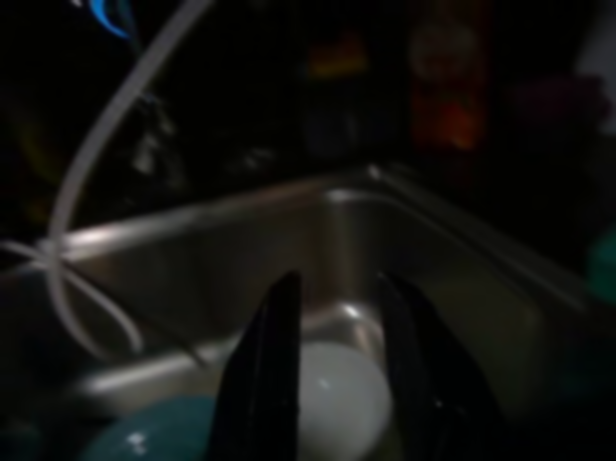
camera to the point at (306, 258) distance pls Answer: 0.508 meters
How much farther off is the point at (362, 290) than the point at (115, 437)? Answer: 0.121 meters
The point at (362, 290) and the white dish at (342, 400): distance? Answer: 0.154 meters
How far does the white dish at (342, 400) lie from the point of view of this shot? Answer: 0.398 meters
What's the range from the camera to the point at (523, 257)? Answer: 0.287 meters
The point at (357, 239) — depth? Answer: 0.494 meters
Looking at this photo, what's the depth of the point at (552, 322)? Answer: 0.252 meters
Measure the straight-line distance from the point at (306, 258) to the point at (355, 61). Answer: 0.256 meters
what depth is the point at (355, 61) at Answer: 0.479 meters
